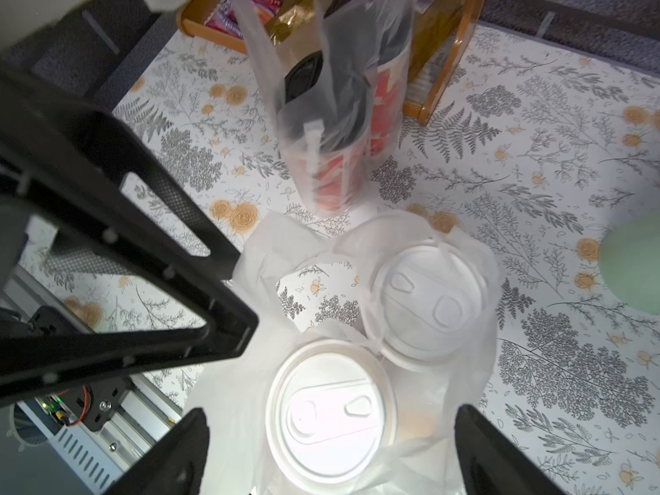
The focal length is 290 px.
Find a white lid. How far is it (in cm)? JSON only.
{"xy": [331, 403], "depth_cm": 18.8}
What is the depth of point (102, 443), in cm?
37.5
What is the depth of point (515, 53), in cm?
45.1
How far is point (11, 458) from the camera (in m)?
0.386
